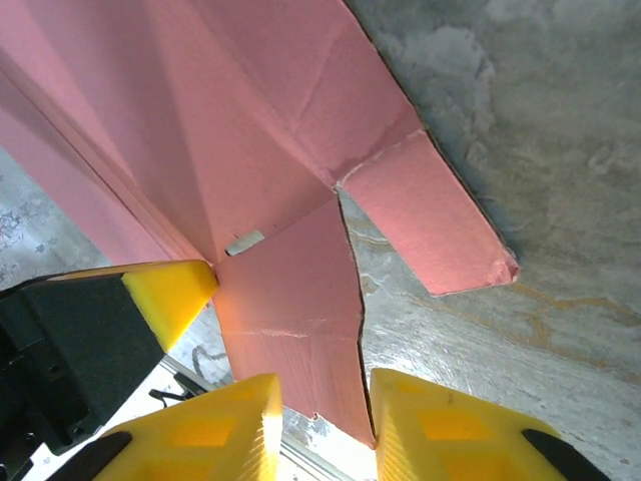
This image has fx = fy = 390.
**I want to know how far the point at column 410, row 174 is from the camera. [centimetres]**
7.7

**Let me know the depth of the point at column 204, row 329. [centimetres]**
31.3

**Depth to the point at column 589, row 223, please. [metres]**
0.062

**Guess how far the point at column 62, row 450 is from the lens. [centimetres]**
14.7

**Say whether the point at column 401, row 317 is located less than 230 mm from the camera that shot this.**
yes

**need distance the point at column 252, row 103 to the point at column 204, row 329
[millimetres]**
256

